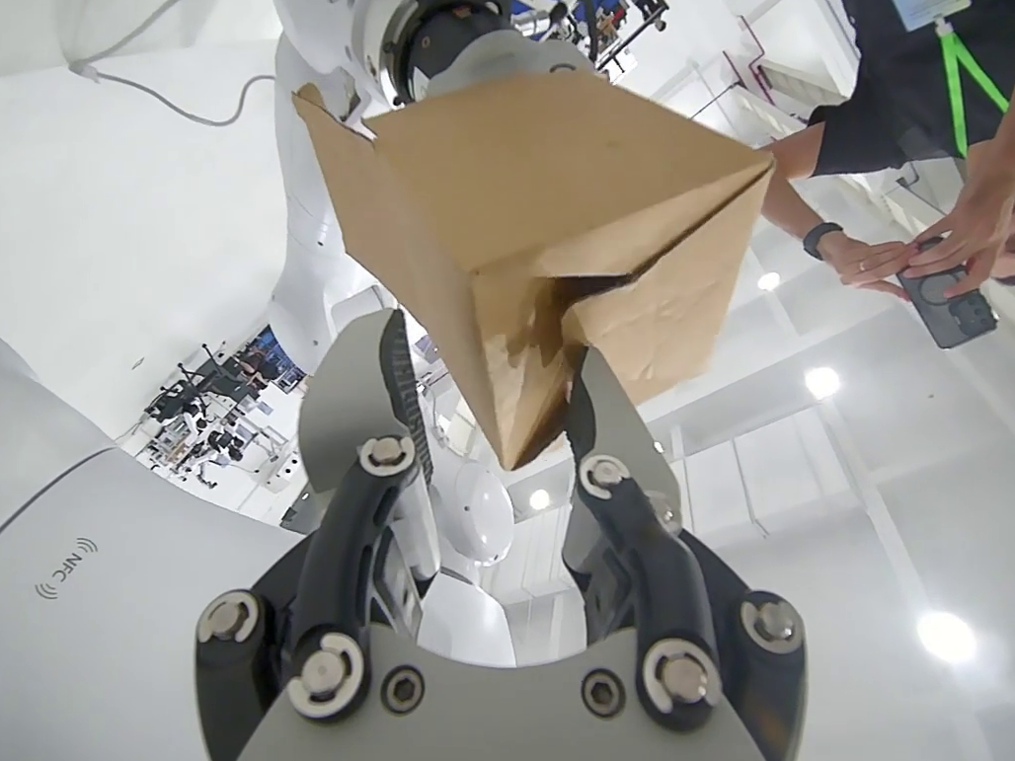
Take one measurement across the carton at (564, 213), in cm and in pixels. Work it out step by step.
Physical span ≈ 12.3 cm
Opposite edges: (496, 81), (657, 393)
Apparent span = sqrt((657 - 496)^2 + (393 - 81)^2) = 351 px
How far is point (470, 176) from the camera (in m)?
0.123
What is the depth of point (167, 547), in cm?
30.9
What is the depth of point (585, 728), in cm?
5.5
